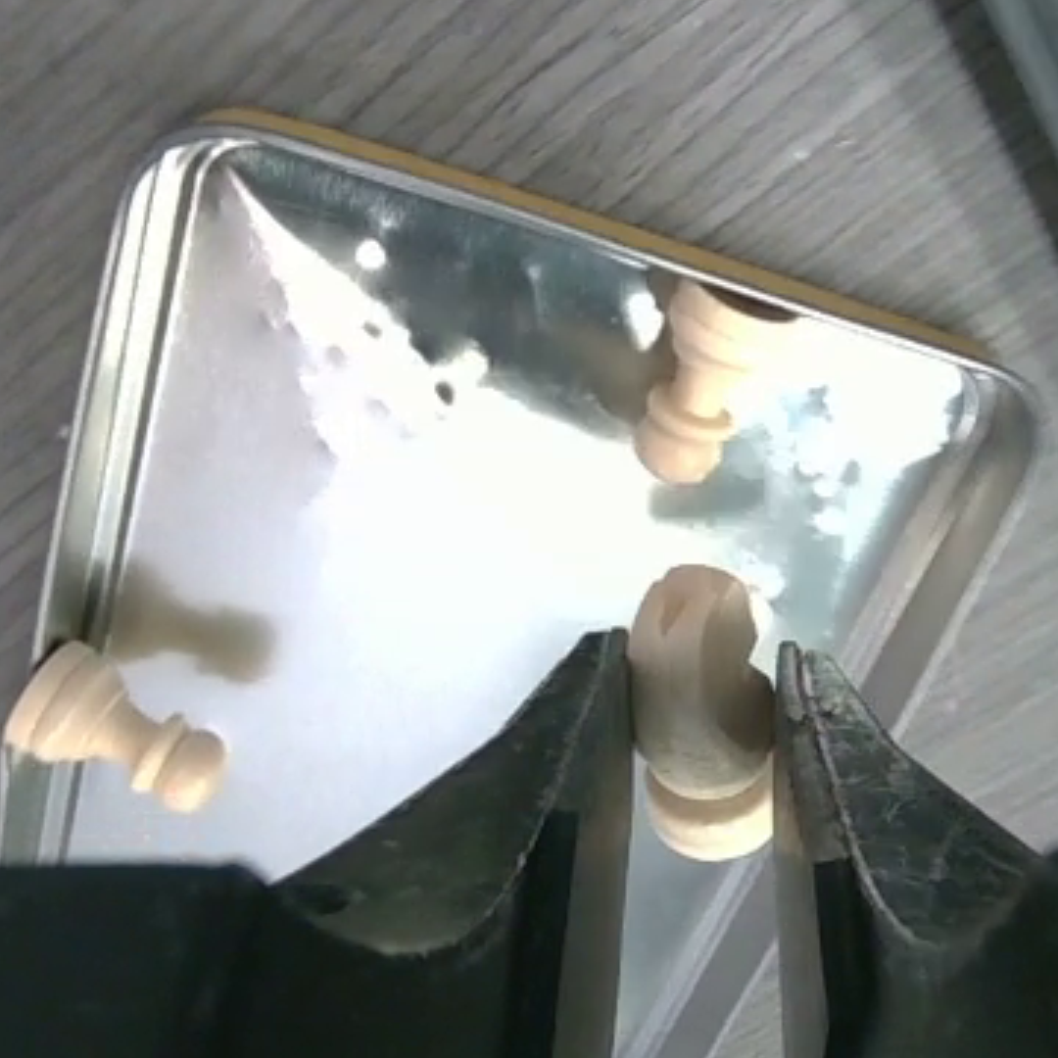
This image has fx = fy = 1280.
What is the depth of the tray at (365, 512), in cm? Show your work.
Real size ≈ 12.5 cm
Edges: (69, 473), (932, 655)
Size in the image = √((932 − 69)² + (655 − 473)²) = 882 px
Distance from the camera = focal length × real size ÷ size in the image = 1280 × 12.5 ÷ 882 = 18.1 cm
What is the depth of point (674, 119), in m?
0.155
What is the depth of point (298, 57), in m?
0.146
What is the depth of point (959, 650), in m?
0.205
